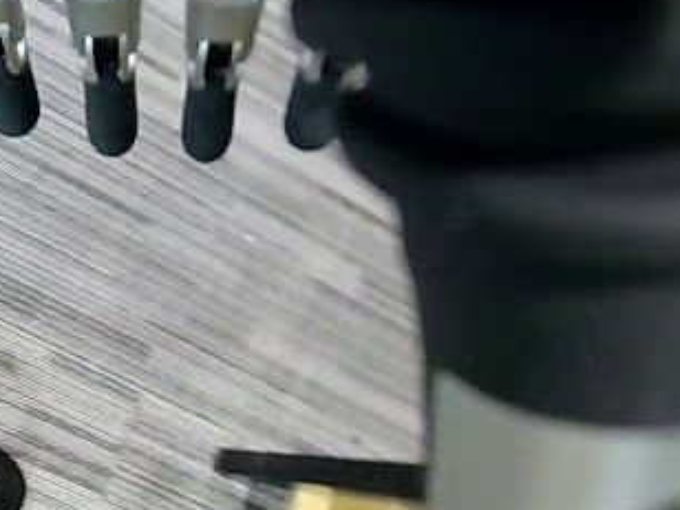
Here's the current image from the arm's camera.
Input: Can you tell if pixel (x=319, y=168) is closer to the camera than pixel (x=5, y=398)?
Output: no
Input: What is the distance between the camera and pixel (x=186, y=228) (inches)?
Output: The depth is 24.5 inches.
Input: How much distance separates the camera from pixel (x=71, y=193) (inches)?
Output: 22.5 inches, roughly.
